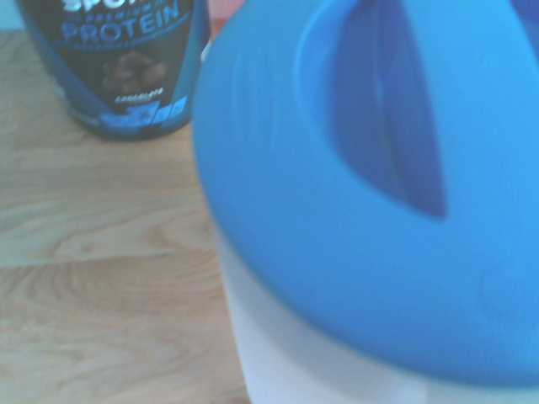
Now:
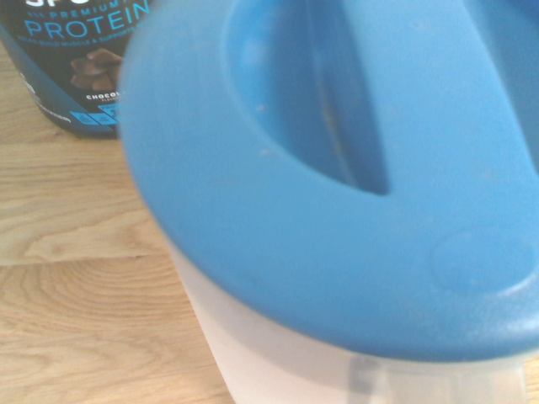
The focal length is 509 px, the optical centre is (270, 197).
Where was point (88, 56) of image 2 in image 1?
[120, 59]
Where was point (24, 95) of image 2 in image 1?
[51, 100]
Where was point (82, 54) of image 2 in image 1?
[114, 57]
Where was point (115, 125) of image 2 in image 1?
[141, 128]
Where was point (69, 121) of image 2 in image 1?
[96, 124]
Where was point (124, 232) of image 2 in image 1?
[151, 231]
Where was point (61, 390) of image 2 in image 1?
[92, 385]
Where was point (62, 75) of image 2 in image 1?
[93, 78]
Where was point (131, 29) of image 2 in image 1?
[163, 32]
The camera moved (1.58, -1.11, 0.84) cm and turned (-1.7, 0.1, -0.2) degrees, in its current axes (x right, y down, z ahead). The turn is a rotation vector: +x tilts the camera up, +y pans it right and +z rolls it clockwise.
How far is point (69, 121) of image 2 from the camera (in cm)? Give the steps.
In image 1: (96, 124)
Lens distortion: small
With the camera's turn undone = (96, 124) rotated by (1.7, -0.1, 0.2) degrees = (94, 108)
Disparity in x = 94 − 69 = 25 px
Pixels from centre = 94 − 270 = -176 px
Depth = (focal length × move right − pixels from centre × move ahead) ÷ disparity = (509 × 1.58 − (-176) × 0.84) ÷ 25 = (804.22 − (-147.84)) ÷ 25 = 952.06 ÷ 25 = 38.1 cm
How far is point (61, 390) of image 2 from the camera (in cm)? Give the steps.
In image 1: (92, 385)
Lens distortion: small
With the camera's turn undone = (92, 385) rotated by (1.7, -0.1, 0.2) degrees = (92, 368)
Disparity in x = 92 − 61 = 31 px
Pixels from centre = 92 − 270 = -178 px
Depth = (focal length × move right − pixels from centre × move ahead) ÷ disparity = (509 × 1.58 − (-178) × 0.84) ÷ 31 = (804.22 − (-149.52)) ÷ 31 = 953.74 ÷ 31 = 30.8 cm
